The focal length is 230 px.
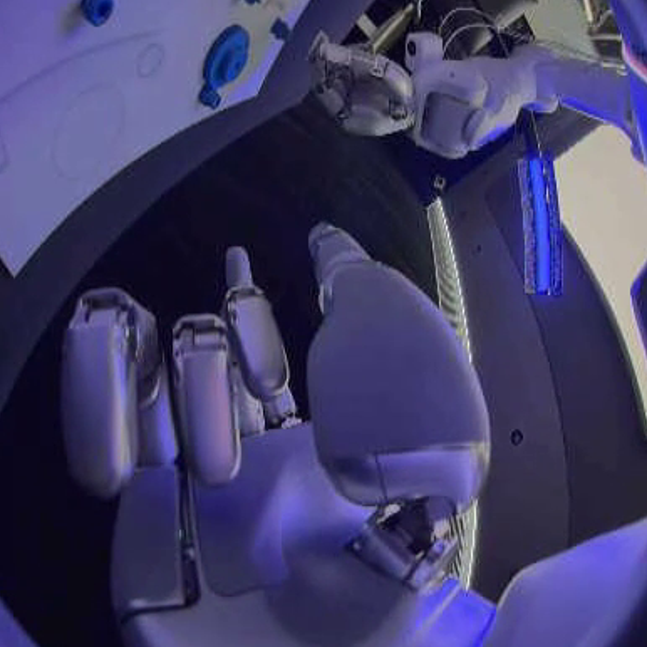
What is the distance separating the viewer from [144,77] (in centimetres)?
9.4

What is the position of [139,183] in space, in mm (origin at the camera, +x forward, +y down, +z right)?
(193, -133, -222)

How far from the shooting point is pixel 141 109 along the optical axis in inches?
4.50

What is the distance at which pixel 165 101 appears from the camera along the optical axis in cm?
13.4

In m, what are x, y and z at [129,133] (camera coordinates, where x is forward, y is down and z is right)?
(0.119, -0.130, -0.167)

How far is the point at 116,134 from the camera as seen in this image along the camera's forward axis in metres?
0.106

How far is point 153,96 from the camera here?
0.380ft

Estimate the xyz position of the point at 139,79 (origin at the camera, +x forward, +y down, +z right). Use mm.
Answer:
(91, -145, -136)

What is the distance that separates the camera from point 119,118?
9.8 cm

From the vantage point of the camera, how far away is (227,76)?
0.537 ft

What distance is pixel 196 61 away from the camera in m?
0.130

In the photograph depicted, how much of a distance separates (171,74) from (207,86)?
61 mm

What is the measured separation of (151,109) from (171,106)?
0.096ft

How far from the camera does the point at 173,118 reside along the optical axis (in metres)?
0.162
